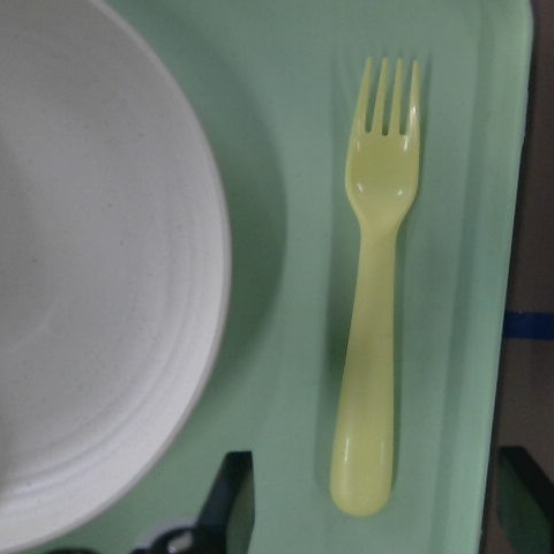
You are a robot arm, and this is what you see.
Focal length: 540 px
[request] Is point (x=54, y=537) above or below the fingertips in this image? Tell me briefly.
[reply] In the image, point (x=54, y=537) is below the fingertips.
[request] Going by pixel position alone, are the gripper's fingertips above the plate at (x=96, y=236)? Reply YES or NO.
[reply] NO.
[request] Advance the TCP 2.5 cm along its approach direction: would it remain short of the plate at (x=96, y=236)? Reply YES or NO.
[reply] YES.
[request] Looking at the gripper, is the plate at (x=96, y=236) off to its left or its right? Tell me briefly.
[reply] Hmm, left.
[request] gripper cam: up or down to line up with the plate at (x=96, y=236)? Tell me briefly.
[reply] Up.
